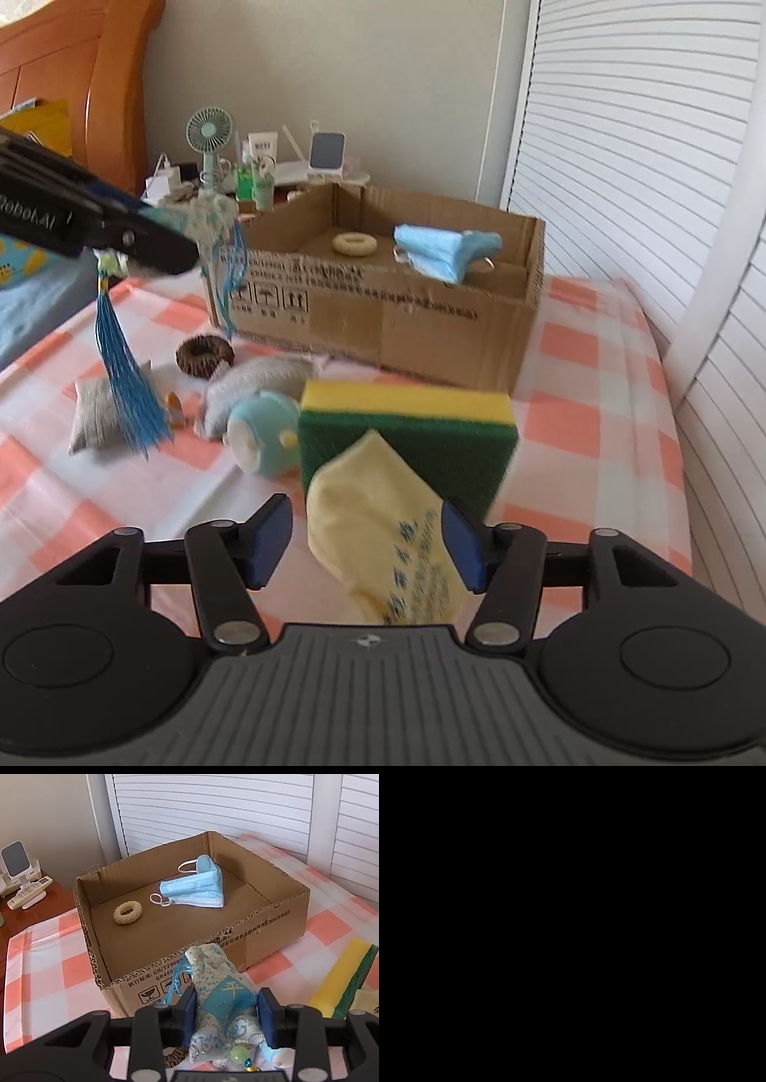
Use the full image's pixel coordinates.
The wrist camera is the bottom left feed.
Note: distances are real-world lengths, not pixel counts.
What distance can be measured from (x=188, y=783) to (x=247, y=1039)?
2.238 ft

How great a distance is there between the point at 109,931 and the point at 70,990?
10.1 cm

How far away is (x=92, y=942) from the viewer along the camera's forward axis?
312mm

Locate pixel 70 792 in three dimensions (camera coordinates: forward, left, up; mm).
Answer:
(844, 426, 459)

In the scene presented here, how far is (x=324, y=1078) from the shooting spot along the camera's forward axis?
5.5cm

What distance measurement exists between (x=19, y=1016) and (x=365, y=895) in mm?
606

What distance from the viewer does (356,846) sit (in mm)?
424

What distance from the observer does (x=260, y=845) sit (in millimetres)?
577

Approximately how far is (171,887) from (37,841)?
0.712 m

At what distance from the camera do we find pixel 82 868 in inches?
39.91

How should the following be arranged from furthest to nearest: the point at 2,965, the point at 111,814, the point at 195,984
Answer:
the point at 111,814 > the point at 2,965 > the point at 195,984

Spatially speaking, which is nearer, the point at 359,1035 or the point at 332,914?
the point at 359,1035

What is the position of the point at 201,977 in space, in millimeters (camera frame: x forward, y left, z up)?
(148, -6, -26)

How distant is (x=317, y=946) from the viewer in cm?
34.3

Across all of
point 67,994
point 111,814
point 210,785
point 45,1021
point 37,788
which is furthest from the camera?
point 111,814

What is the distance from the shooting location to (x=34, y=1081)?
5.6cm

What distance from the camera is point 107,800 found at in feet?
3.096

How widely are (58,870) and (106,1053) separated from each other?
1.003 meters

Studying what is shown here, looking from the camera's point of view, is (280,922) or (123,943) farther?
(123,943)

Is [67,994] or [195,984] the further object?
[67,994]

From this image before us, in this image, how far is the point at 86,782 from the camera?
86.6 centimetres

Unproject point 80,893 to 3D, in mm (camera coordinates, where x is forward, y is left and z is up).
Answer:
(403, 165, 50)

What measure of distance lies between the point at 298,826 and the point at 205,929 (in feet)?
1.069
